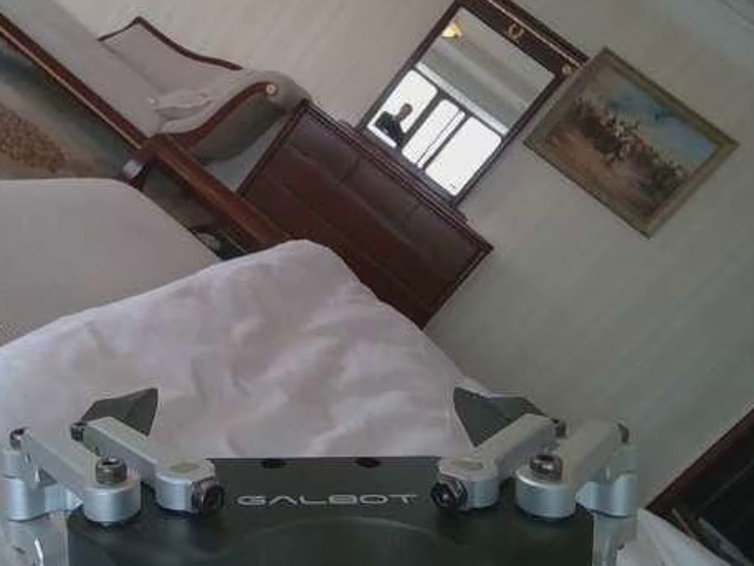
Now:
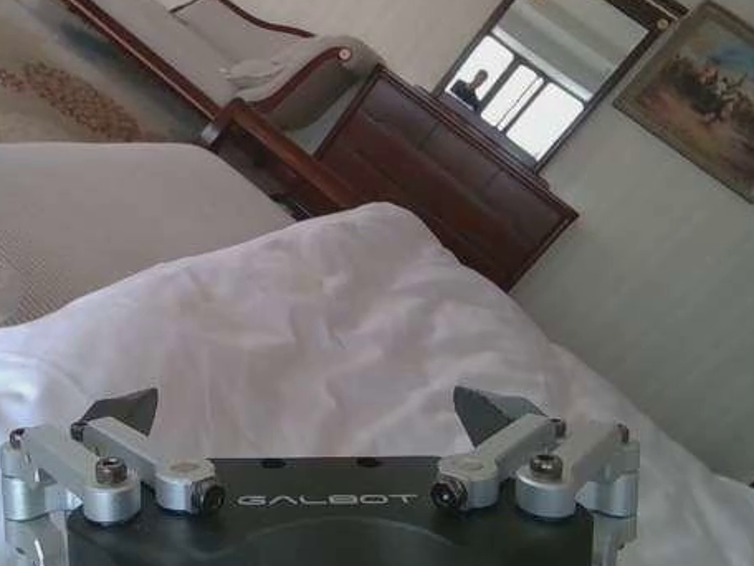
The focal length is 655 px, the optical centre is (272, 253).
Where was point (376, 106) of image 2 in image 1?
[301, 140]
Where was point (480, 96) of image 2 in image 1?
[405, 129]
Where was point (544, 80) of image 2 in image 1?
[466, 114]
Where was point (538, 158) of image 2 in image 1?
[455, 193]
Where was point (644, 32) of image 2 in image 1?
[550, 76]
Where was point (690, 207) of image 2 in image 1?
[594, 240]
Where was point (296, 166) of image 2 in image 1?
[219, 203]
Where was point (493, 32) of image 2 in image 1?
[416, 67]
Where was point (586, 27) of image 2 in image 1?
[498, 69]
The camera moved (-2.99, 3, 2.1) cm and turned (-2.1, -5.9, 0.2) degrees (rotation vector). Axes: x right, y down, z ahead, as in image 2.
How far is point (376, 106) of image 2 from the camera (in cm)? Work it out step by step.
Same point in image 1: (301, 140)
Lens distortion: small
Corrected for the turn = (301, 140) rotated by (2.1, 5.9, -0.2) degrees = (369, 114)
Disparity in y = 114 - 106 = 8 px, too small to triangulate
Depth ≈ 308.0 cm
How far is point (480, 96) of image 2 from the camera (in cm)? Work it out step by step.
Same point in image 1: (405, 129)
Lens distortion: small
Corrected for the turn = (405, 129) rotated by (2.1, 5.9, -0.2) degrees = (478, 100)
Disparity in y = 100 - 96 = 4 px, too small to triangulate
Depth ≈ 334.1 cm
